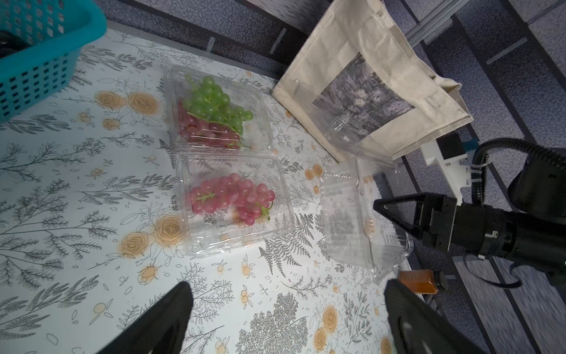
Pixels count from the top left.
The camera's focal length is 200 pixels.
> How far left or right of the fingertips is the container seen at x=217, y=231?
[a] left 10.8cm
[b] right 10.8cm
[a]
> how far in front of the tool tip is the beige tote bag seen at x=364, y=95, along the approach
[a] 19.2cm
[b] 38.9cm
[b]
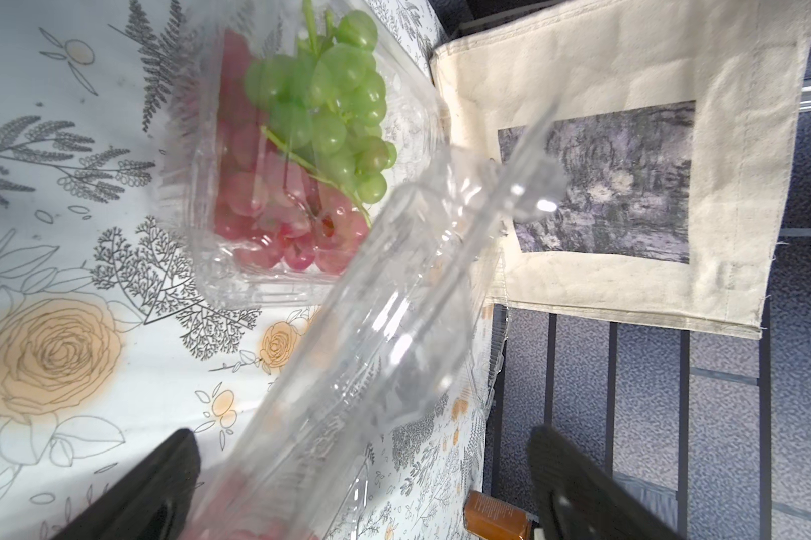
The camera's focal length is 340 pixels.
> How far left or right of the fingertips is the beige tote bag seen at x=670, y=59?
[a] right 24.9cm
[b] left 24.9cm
[a]
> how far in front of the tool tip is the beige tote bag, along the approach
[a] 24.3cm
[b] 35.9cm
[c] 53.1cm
[a]
